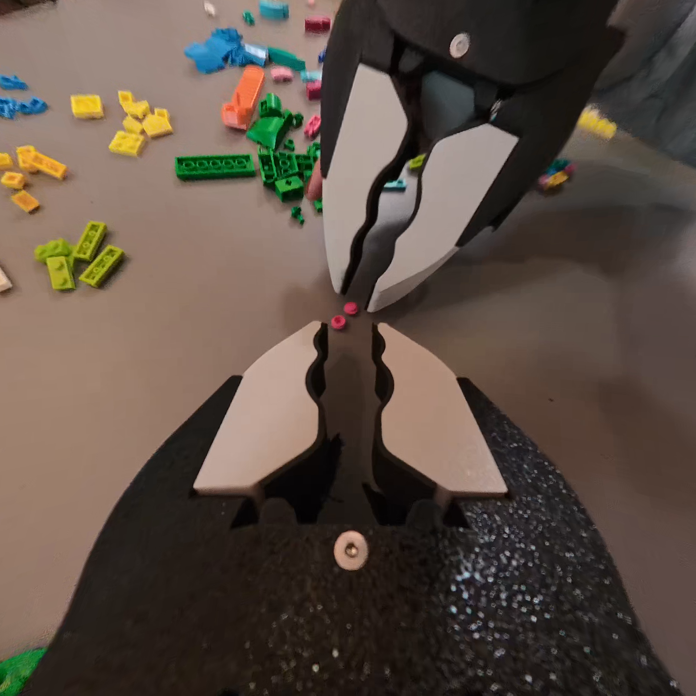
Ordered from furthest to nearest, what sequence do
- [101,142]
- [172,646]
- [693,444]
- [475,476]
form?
[101,142]
[693,444]
[475,476]
[172,646]

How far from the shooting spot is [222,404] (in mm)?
83

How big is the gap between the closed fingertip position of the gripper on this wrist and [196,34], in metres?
0.303

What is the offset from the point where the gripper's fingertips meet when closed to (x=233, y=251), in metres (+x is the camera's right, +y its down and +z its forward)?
(-0.068, -0.048, 0.030)

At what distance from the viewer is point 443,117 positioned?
0.413 feet

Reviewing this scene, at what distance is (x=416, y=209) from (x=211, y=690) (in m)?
0.148

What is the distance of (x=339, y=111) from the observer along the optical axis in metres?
0.116

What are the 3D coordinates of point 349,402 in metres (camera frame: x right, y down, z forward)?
(0.001, 0.028, 0.149)

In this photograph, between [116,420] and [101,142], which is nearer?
[116,420]

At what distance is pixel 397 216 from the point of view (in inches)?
7.90

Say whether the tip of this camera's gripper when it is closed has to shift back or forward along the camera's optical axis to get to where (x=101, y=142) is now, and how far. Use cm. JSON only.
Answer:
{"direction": "forward", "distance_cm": 4.6}

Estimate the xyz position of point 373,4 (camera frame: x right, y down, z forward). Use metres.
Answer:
(0.009, -0.117, 0.100)

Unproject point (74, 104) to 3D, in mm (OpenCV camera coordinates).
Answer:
(-179, -159, 191)

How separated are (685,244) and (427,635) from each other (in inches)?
13.27

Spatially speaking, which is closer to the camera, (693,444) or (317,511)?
(317,511)

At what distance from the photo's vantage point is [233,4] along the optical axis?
0.271m

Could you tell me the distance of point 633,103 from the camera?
0.165 meters

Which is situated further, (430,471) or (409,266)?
(409,266)

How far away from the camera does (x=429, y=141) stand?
13.8cm

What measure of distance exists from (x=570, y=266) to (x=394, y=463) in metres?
0.216

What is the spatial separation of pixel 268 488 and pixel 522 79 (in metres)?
0.142

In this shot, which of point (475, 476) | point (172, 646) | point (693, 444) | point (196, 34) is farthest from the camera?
point (196, 34)

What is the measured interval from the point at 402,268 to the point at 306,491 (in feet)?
0.340

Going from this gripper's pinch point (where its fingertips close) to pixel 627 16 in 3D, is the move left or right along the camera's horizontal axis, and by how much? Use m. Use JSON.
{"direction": "right", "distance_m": 0.120}

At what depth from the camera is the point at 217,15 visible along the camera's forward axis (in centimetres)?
26.1

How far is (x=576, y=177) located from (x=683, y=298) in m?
0.123

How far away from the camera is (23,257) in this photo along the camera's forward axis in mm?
154
